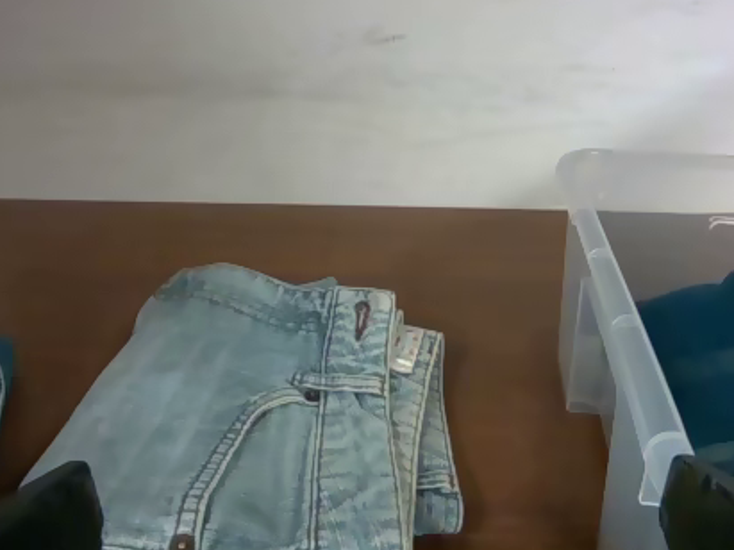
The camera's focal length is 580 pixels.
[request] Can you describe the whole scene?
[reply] Folded light blue denim rests on a brown surface in front of a pale, whitish background. To the right is a clear plastic bin with something dark teal inside. Dark gripper tips show at the lower left and lower right.
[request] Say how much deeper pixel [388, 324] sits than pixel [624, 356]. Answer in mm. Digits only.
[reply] 173
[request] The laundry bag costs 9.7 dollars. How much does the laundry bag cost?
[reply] 9.7 dollars
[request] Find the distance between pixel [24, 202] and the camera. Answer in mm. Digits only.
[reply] 668
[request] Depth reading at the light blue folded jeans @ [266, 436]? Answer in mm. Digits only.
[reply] 294
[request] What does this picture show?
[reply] A folded pair of light blue jeans lies on a brown surface beside a clear plastic bin, with dark gripper tips at the lower corners.
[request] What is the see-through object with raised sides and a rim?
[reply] A clear plastic bin
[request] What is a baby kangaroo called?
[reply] A joey
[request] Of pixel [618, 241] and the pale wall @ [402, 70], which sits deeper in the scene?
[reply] pale wall @ [402, 70]
